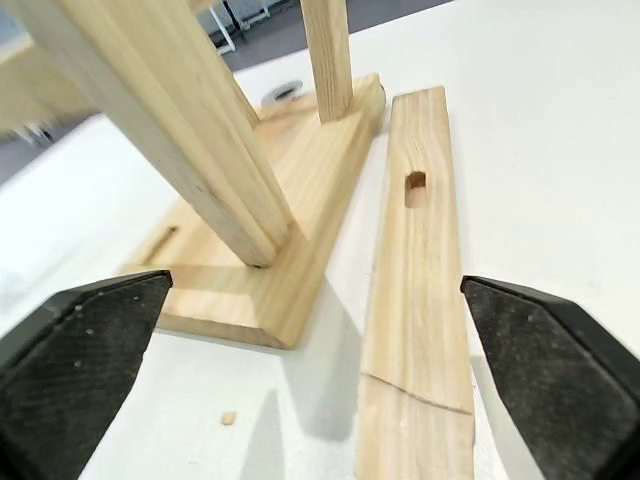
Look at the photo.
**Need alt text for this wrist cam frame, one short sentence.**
A gripper's dark fingers reach toward a cracked wooden board beside a partly assembled wooden piece.

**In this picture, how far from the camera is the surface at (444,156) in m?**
0.167 m

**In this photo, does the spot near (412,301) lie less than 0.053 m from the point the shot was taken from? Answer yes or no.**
no

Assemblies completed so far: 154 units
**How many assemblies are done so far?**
154 units

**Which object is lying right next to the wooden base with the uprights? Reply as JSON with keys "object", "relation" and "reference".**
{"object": "cracked wooden board with a slot", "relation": "next to", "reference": "wooden base with uprights"}

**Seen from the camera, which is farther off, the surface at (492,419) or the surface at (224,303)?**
the surface at (224,303)

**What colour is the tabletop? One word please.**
White

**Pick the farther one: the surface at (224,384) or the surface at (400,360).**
the surface at (224,384)

